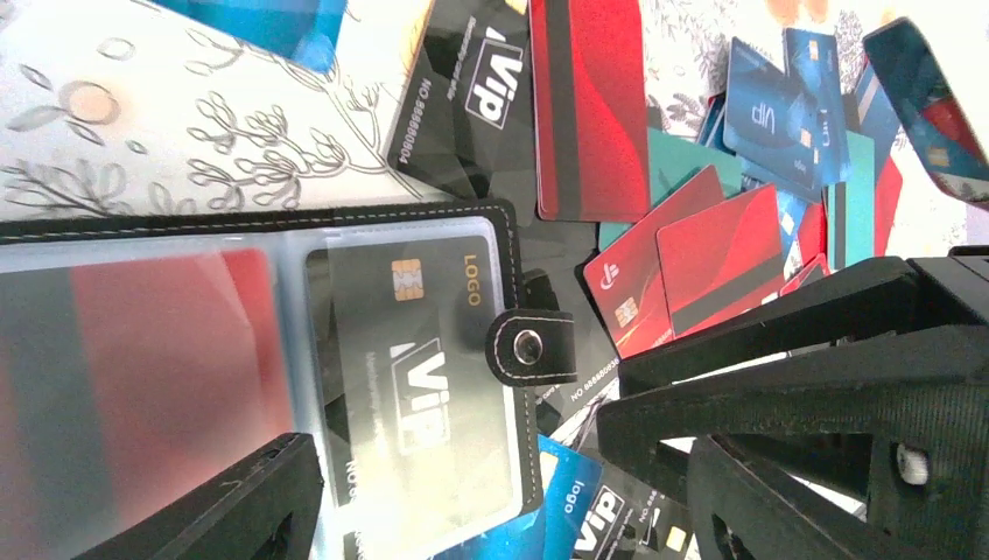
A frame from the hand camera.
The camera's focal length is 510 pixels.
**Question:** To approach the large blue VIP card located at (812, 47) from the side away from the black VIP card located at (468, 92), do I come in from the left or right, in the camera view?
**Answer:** right

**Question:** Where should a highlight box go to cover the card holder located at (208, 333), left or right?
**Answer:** left

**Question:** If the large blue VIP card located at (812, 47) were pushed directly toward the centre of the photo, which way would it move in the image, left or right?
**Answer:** left

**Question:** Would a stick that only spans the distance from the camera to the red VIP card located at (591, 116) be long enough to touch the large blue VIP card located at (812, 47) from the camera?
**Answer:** no

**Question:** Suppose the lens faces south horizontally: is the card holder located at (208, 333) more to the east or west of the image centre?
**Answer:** east

